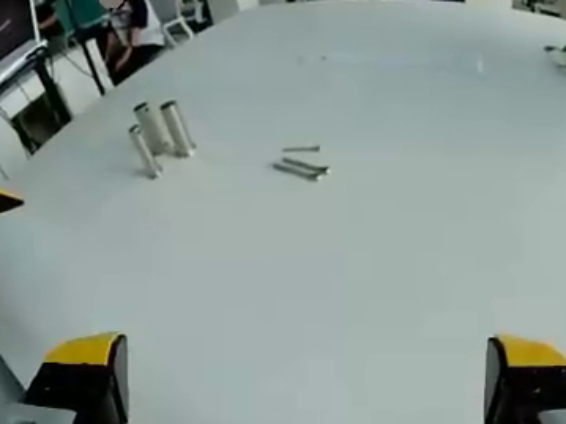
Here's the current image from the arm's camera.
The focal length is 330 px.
I'd like the distance from the camera to the metal pins at <161, 137>. Measure in centimeters.
38.2
Which one is less deep in the scene, the surface at <133, 200> or the surface at <125, 120>?
surface at <133, 200>
Looking at this photo, what's the depth of the surface at <136, 82>? Measure in centimeters.
65.0
For this image, is the surface at <423, 182> less than 20 cm away from the camera? Reply YES or NO.
NO
Depth to the surface at <461, 271>, please. Measure in centimeters.
20.2
Let me know how far beyond the surface at <517, 210> the surface at <55, 96> sits along the viewing direction. Measure in centimeters.
55.1
Next, the distance between the surface at <136, 82> and the metal pins at <161, 137>. Measure in centimeters.
37.6
